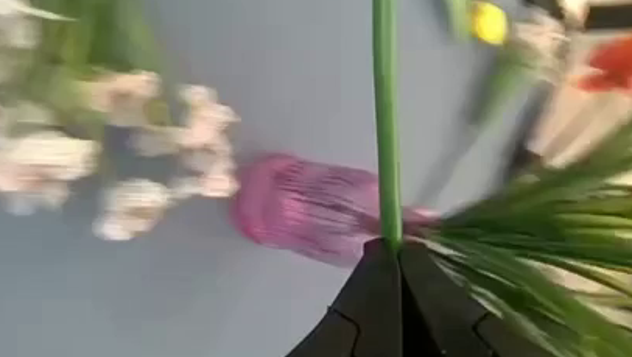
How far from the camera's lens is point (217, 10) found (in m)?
0.32

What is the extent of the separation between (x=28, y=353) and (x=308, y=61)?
256 millimetres

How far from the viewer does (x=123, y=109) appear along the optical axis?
25.3 centimetres

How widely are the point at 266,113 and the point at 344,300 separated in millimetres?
291

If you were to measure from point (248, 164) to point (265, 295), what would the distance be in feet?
0.34

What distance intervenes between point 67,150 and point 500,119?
0.58 metres

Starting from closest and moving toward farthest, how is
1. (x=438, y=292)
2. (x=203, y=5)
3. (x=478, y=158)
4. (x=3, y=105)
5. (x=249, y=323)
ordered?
1. (x=438, y=292)
2. (x=3, y=105)
3. (x=203, y=5)
4. (x=249, y=323)
5. (x=478, y=158)

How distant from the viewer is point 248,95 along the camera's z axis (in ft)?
1.12

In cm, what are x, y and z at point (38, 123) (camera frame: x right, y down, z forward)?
(-11.5, -2.3, 21.6)

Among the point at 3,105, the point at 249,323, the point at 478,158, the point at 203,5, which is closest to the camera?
the point at 3,105

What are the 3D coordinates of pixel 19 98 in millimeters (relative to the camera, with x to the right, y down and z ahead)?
(-122, -33, 214)

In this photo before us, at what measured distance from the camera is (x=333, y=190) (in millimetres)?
299

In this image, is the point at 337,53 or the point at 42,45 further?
the point at 337,53

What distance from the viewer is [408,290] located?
0.269ft

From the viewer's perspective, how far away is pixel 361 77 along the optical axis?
1.425ft

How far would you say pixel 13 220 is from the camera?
24.7 cm

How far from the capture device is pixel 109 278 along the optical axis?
28.7cm

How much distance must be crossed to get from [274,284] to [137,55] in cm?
19.4

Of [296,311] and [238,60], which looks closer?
[238,60]

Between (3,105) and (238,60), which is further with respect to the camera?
(238,60)

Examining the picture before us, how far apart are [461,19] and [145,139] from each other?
40.0 centimetres

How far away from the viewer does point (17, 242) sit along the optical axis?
250 millimetres

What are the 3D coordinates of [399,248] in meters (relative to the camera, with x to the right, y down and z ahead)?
(0.017, 0.014, 0.102)
